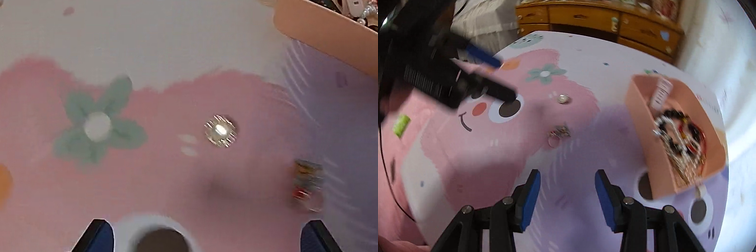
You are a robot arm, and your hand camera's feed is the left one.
(1) For my lab report, what is the width of the small round brooch seen at (220, 131)?
Solution: 0.9 inches
(2) How far is the peach-coloured tray seen at (344, 43) from me, looking through this camera?
Solution: 8.2 inches
(3) Is the cartoon-printed bench seen at (106, 19) or is the small round brooch seen at (220, 131) the farther one from the camera?
Solution: the cartoon-printed bench
